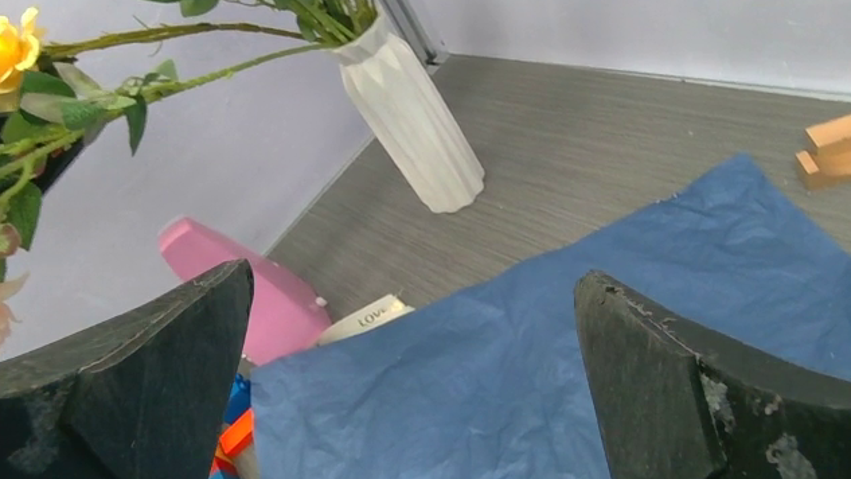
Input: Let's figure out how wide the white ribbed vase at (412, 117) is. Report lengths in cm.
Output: around 7.8 cm
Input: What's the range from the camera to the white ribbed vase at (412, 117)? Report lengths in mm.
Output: around 590 mm
